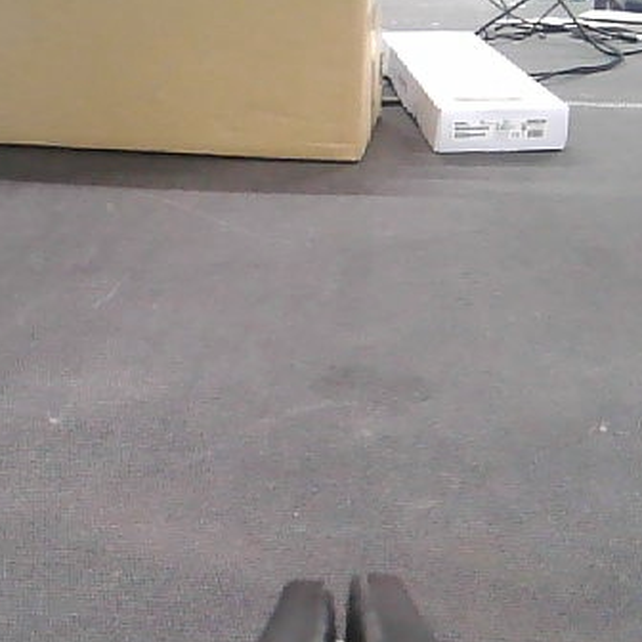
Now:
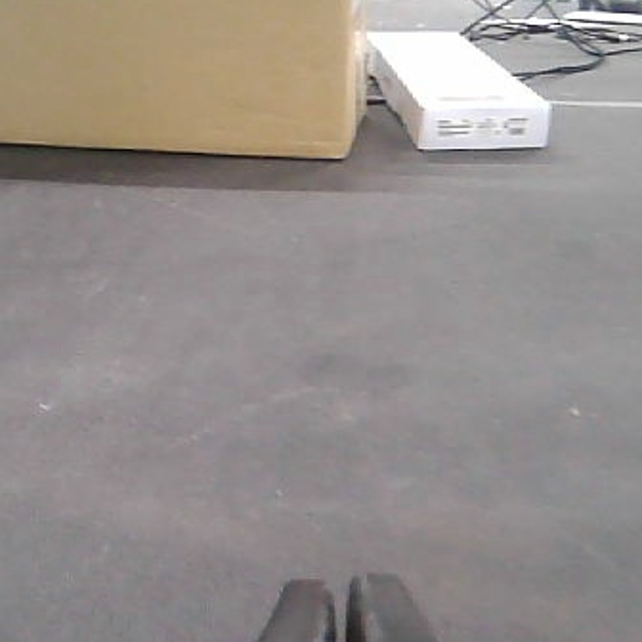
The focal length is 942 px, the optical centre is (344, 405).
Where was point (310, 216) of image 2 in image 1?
[325, 221]
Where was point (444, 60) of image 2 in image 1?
[459, 60]
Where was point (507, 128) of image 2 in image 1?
[525, 130]
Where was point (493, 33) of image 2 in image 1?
[509, 32]
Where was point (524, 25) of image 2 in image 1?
[539, 25]
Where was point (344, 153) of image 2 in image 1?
[359, 155]
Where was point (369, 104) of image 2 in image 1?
[384, 104]
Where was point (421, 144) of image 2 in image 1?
[437, 146]
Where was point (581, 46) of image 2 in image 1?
[598, 46]
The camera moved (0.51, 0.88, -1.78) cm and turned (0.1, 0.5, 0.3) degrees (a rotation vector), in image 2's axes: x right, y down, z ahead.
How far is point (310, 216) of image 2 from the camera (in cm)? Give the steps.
Same point in image 1: (325, 221)
Lens distortion: small
Corrected for the turn = (325, 221) rotated by (-0.1, -0.5, -0.3) degrees = (316, 223)
Shift in y = 223 - 216 = 7 px, too small to triangulate
Depth ≈ 81.3 cm
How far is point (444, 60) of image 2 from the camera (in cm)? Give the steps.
Same point in image 1: (459, 60)
Lens distortion: small
Corrected for the turn = (459, 60) rotated by (-0.1, -0.5, -0.3) degrees = (449, 62)
Shift in x = 449 - 444 = 5 px, too small to triangulate
Depth ≈ 125.3 cm
